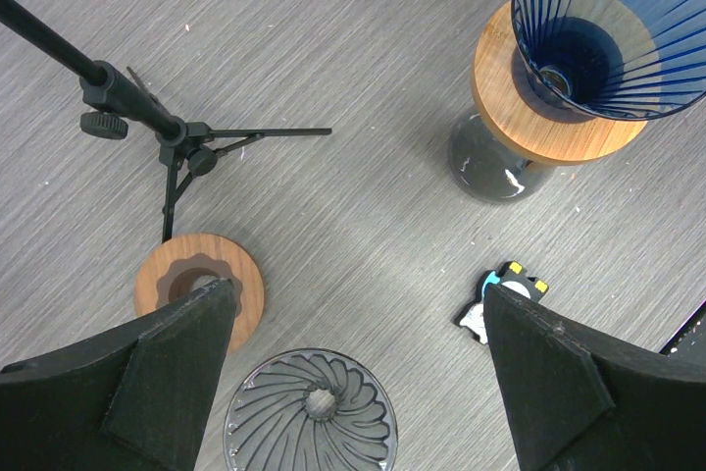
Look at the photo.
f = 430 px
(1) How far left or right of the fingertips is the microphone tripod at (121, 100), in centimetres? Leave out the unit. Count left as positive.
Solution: +12.9
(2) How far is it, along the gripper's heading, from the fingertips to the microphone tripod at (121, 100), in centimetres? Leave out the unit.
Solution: 12.0
